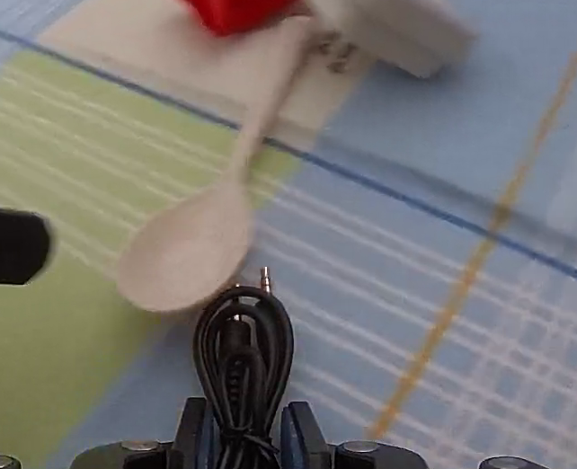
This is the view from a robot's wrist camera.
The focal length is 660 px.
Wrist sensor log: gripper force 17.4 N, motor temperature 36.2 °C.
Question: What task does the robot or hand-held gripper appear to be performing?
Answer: The gripper appears to be handling a coiled black audio cable.

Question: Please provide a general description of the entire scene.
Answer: A coiled black cable with metal plugs is positioned at the bottom of the view, between dark gripper fingers. A pale wooden spoon rests beyond it on a surface patterned in blue, green and beige with white and yellow lines. Parts of a red object and a white object are visible near the top edge, and a dark object appears at the left edge.

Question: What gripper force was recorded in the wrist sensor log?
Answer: The recorded gripper force was 17.4 N.

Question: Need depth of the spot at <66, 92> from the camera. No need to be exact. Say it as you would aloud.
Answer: Two hundred sixty-one millimetres

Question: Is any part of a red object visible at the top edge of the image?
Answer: Yes, it is.

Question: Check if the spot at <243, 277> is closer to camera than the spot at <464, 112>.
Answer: Yes

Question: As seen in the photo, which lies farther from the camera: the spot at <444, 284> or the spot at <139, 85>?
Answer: The spot at <139, 85>

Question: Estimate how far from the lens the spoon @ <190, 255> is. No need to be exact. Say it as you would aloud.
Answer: One hundred ninety-four millimetres

